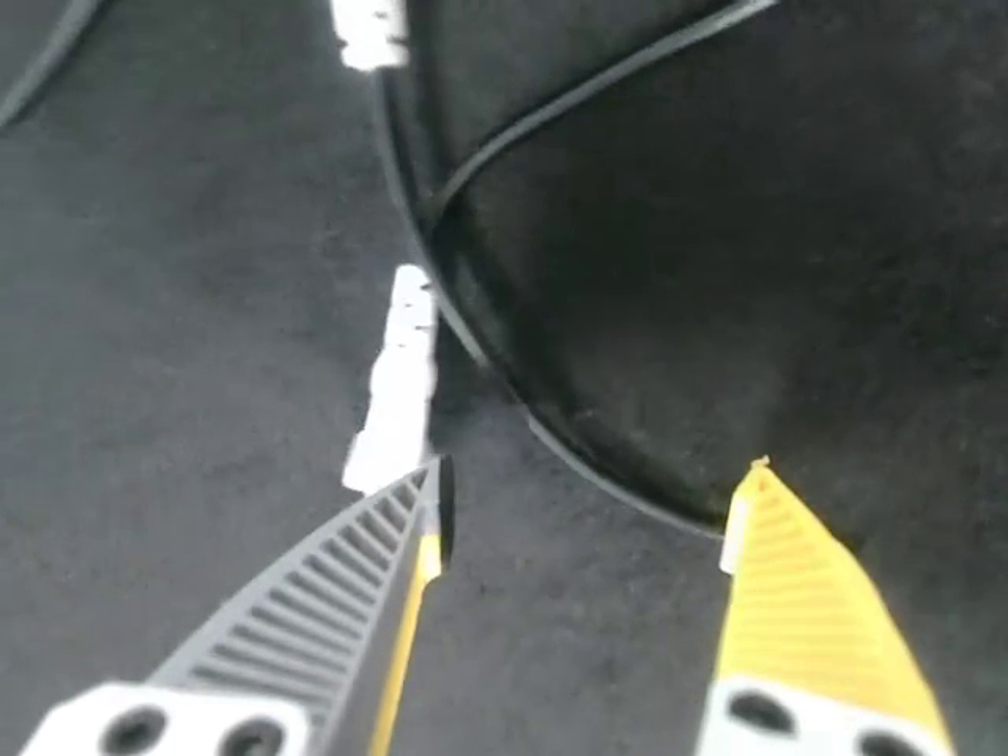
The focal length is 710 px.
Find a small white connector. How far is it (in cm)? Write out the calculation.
Position in the image: (394, 421)
Opposite edges: (370, 374), (431, 391)
Size in pixels = sqrt((431 - 370)**2 + (391 - 374)**2) = 63 px
True size ~ 1.2 cm
Distance = focal length * true size / size in pixels = 710 * 1.2 / 63 = 13.5 cm
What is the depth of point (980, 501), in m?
0.122
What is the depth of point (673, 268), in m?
0.121
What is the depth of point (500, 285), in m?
0.129
